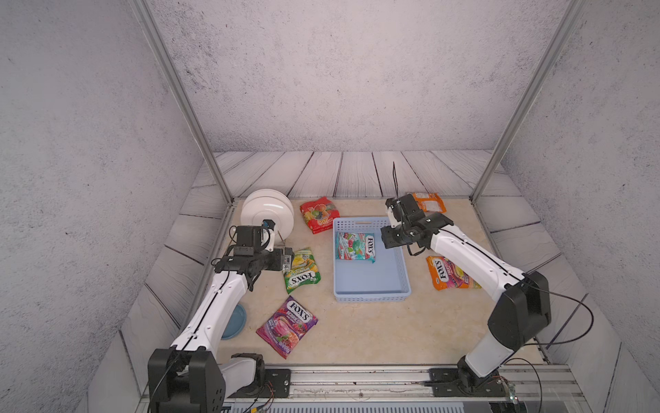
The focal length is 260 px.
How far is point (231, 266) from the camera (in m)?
0.572
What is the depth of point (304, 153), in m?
1.081
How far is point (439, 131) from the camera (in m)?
1.005
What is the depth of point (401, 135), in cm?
102.0
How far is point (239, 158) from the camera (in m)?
1.101
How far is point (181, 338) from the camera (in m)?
0.427
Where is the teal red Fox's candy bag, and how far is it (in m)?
(353, 247), 1.033 m
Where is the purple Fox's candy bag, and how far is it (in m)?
(282, 331), 0.824 m
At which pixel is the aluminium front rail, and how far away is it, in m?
(347, 384), 0.758 m
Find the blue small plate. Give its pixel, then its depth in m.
(237, 318), 0.865 m
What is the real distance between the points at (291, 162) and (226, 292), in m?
0.714
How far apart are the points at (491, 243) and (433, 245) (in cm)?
70.6
